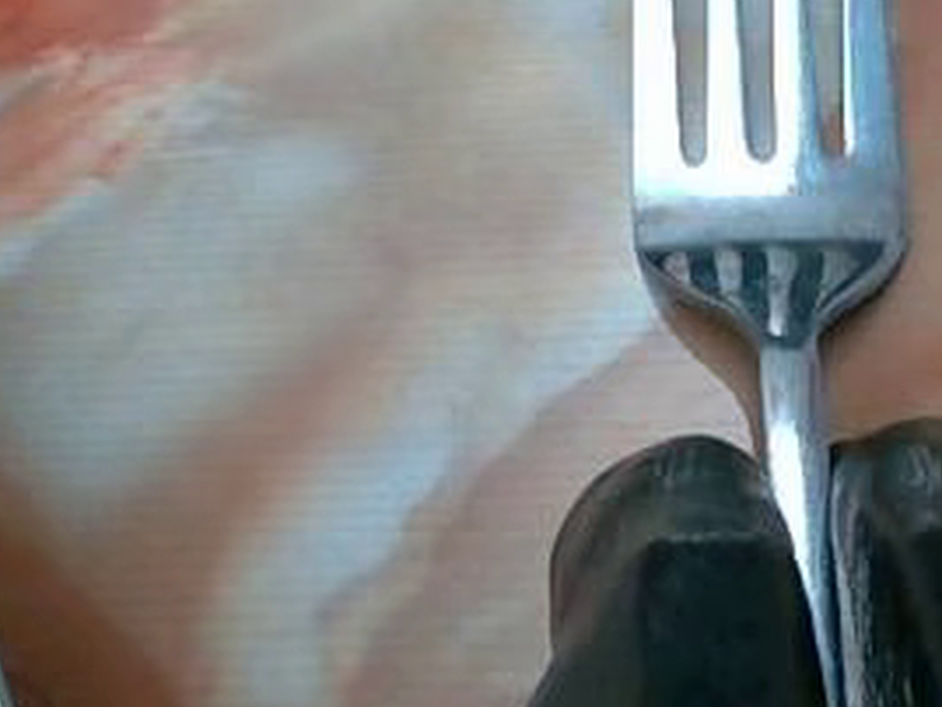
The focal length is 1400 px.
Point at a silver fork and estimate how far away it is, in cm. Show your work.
Pixel: (775, 239)
Edges: (639, 255), (901, 255)
Apparent size = 901 - 639 = 262 px
Physical size: about 2.3 cm
Depth = focal length * physical size / apparent size = 1400 * 2.3 / 262 = 12.3 cm
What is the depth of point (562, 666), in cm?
8.6
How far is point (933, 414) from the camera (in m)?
0.11
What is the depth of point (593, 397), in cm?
11.5
